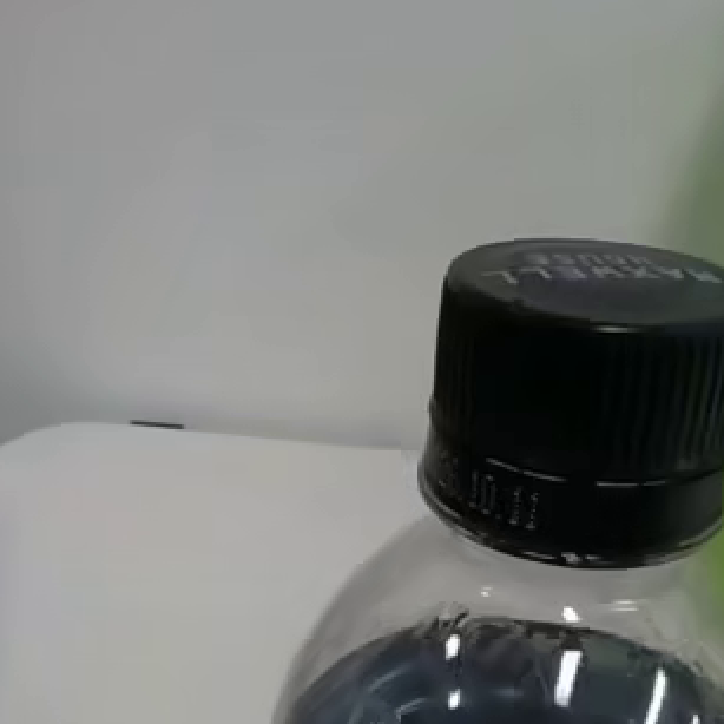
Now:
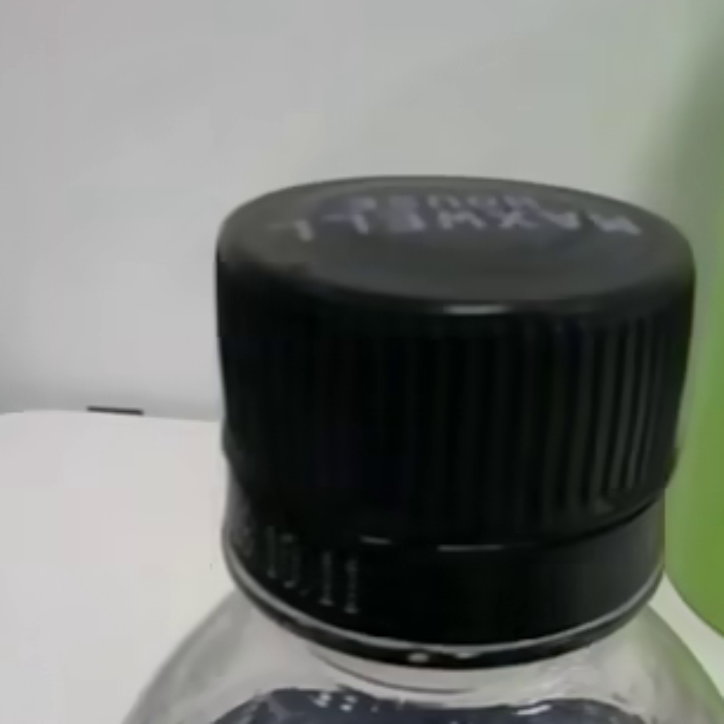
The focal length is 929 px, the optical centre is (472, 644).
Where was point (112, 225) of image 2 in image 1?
[159, 252]
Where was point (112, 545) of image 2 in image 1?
[161, 549]
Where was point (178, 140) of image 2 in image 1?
[225, 175]
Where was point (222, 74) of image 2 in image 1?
[270, 116]
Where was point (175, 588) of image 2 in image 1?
[223, 589]
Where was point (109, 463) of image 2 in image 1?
[152, 473]
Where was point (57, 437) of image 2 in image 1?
[102, 449]
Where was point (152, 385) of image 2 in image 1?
[190, 401]
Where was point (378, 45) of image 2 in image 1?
[415, 94]
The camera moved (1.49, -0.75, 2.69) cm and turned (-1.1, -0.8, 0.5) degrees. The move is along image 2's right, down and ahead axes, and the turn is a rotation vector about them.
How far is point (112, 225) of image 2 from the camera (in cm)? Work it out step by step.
In image 1: (159, 252)
Lens distortion: small
Corrected for the turn = (159, 252) rotated by (1.1, 0.8, -0.5) degrees = (167, 235)
Parallax in x = 167 - 112 = 55 px
Pixels from centre = 167 - 472 = -305 px
Depth = (focal length * move right - pixels from centre * move ahead) / parallax = (929 * 1.49 - (-305) * 2.69) / 55 = (1384.21 - (-820.45)) / 55 = 2204.66 / 55 = 40.1 cm
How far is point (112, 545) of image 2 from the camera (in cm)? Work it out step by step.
In image 1: (161, 549)
Lens distortion: small
Corrected for the turn = (161, 549) rotated by (1.1, 0.8, -0.5) degrees = (174, 534)
Parallax in x = 174 - 112 = 62 px
Pixels from centre = 174 - 472 = -298 px
Depth = (focal length * move right - pixels from centre * move ahead) / parallax = (929 * 1.49 - (-298) * 2.69) / 62 = (1384.21 - (-801.62)) / 62 = 2185.83 / 62 = 35.3 cm
